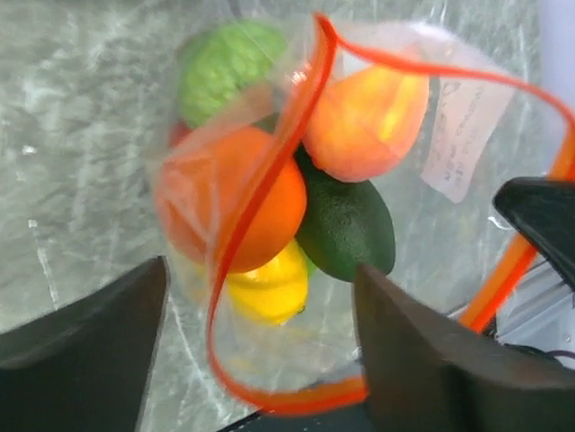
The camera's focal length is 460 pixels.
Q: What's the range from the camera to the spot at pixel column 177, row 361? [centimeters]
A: Close to 36.3 cm.
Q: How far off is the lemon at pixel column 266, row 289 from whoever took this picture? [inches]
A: Its depth is about 11.1 in.
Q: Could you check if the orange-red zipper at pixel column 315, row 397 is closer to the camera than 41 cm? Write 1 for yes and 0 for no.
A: 1
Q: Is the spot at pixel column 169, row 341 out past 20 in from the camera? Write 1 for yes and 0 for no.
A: 0
